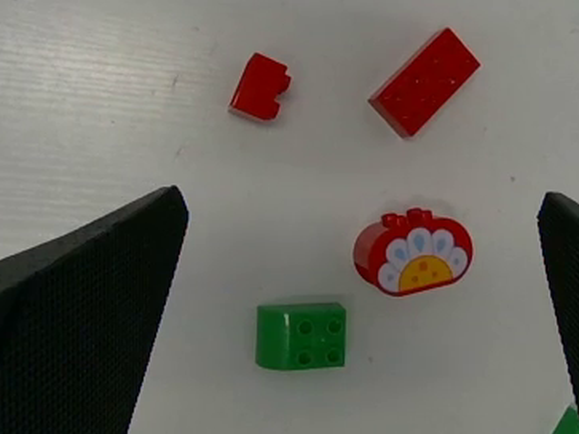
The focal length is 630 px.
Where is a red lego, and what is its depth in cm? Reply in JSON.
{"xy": [444, 64], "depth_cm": 37.0}
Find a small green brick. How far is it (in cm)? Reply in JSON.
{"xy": [299, 337], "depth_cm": 33.7}
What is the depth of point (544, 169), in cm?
41.0
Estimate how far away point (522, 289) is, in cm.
40.1
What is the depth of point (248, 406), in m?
0.346
